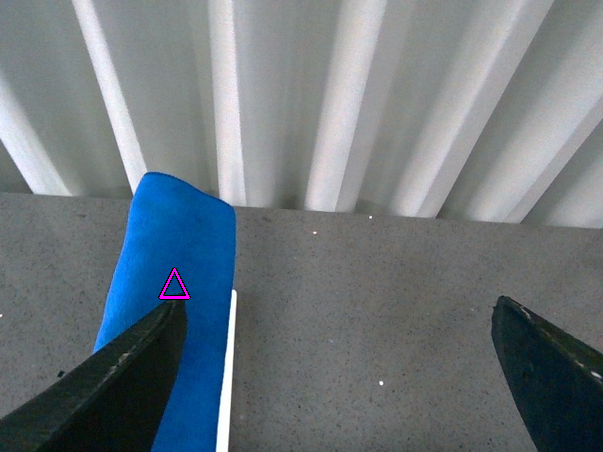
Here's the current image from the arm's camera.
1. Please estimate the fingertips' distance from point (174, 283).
roughly 257 mm
